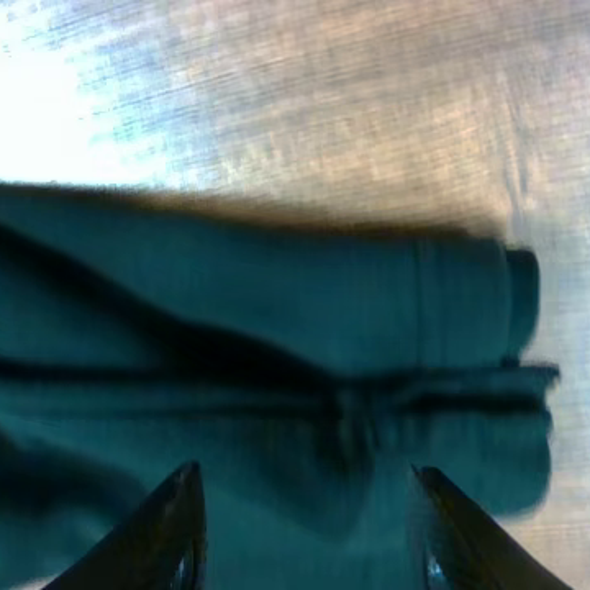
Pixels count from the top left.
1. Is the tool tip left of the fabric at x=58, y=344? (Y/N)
N
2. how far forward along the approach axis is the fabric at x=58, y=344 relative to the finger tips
about 5.4 centimeters
